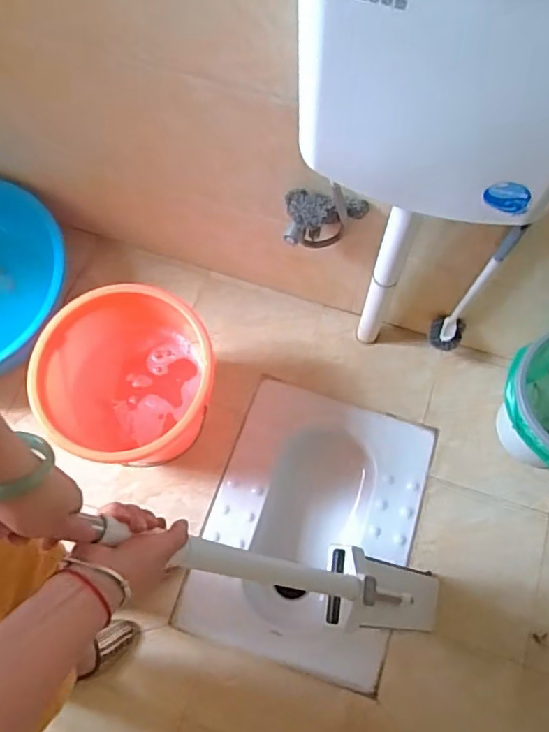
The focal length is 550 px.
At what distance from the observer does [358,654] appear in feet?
3.552

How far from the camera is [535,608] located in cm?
111.9

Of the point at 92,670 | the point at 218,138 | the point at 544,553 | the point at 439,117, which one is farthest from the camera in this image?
the point at 544,553

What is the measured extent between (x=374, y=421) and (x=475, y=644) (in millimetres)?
482

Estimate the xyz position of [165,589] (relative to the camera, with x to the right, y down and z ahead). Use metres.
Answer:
(-0.220, 0.450, 1.116)

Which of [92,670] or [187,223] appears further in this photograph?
[187,223]

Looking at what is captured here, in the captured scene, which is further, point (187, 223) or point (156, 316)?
point (187, 223)

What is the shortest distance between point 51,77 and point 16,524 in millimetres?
859

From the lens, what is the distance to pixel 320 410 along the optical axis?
4.106ft

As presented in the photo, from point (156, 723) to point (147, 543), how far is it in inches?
30.88

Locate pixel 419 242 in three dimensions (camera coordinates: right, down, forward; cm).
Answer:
(26.8, -22.8, 102.3)

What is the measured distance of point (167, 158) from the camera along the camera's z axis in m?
1.058

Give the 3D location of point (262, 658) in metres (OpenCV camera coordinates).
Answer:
(-0.024, 0.575, 1.088)

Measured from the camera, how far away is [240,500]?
1181mm

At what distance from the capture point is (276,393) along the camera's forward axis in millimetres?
1266

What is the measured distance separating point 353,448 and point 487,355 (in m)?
0.381

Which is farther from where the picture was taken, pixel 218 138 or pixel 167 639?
pixel 167 639

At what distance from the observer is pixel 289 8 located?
65.7 cm

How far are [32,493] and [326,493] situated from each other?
88.0cm

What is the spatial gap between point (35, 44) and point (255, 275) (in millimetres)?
619

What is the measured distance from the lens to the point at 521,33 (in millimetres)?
485

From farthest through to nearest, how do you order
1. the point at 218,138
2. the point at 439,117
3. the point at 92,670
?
1. the point at 92,670
2. the point at 218,138
3. the point at 439,117

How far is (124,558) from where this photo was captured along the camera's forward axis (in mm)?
453
